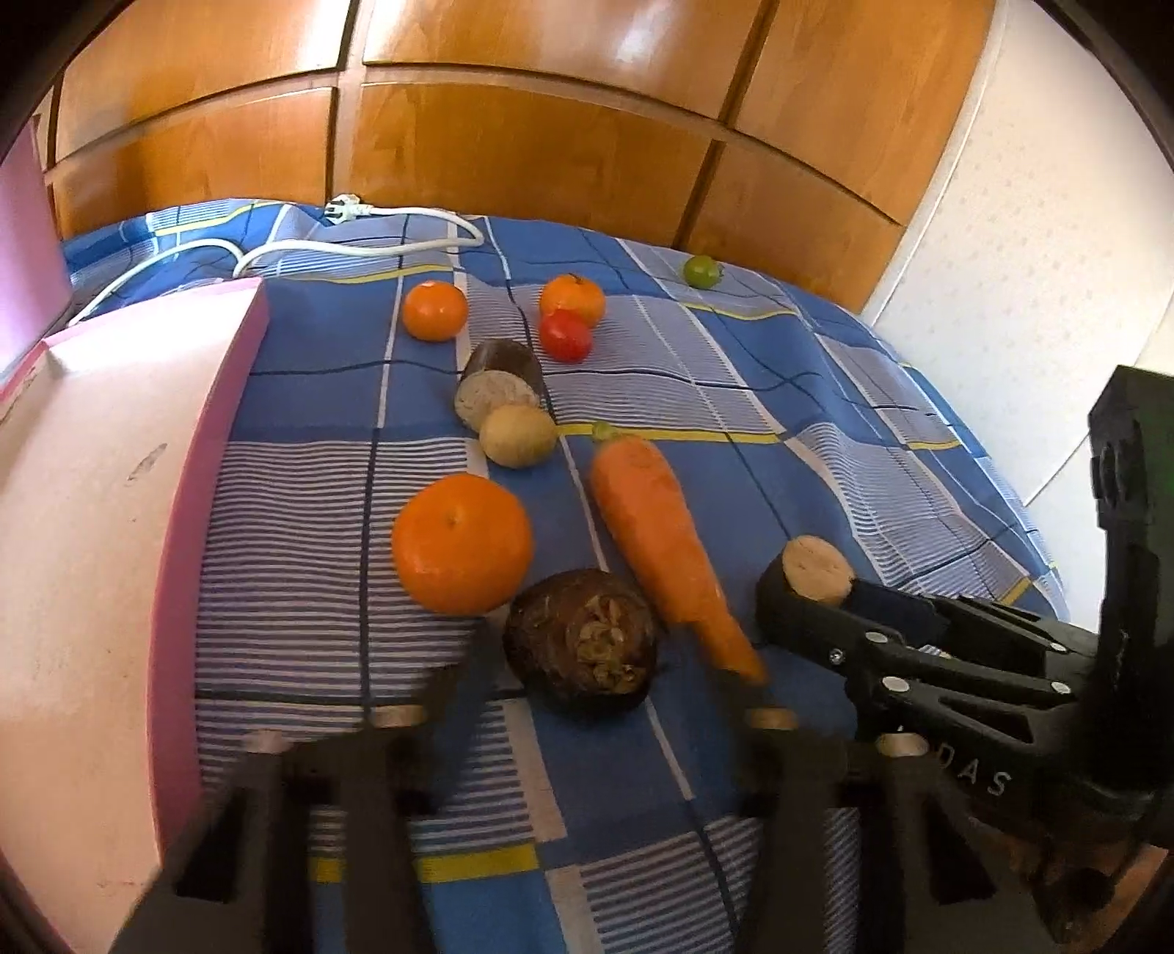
Question: From the camera's view, the wooden wardrobe near 514,147 is on which side of the green tomato near 703,270: right or left?
Answer: Left

Question: If the green tomato near 703,270 were picked up and set down right beside the red tomato near 566,336, would it have moved mostly away from the camera or toward the camera?
Answer: Toward the camera

Question: Dragging the mouse pointer from the wooden wardrobe near 514,147 to the green tomato near 703,270 in this image, which way would it move, left or right?
Answer: Right

